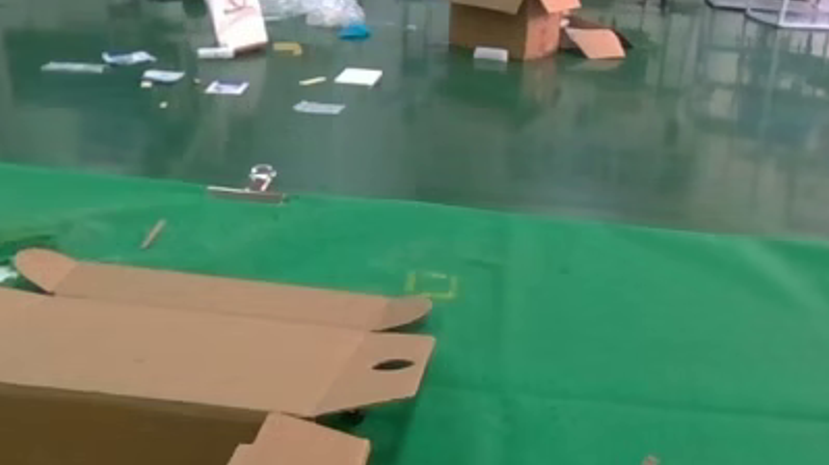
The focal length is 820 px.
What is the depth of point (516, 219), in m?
0.743
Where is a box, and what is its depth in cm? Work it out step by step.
Pixel: (505, 15)
Edge pixels: (451, 11), (559, 21)
Apparent size = √((559 - 451)² + (21 - 11)²) = 108 px
Actual size ≈ 54.6 cm
Distance = focal length · actual size / apparent size = 820 · 54.6 / 108 = 414.6 cm
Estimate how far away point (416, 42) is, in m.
4.250
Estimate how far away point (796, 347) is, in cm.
56.7
